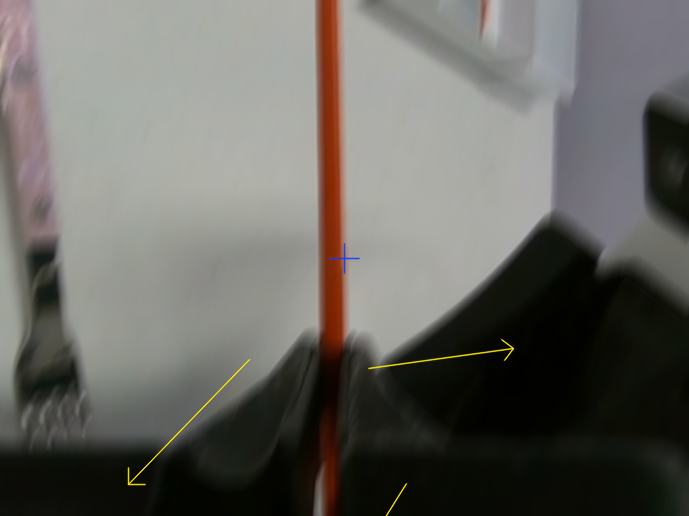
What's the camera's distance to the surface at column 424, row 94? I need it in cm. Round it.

43 cm

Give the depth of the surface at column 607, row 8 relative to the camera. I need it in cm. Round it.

68 cm

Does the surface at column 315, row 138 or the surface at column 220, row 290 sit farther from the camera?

The surface at column 315, row 138

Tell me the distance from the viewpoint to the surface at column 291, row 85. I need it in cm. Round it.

32 cm

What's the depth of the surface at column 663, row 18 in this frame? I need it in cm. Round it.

65 cm

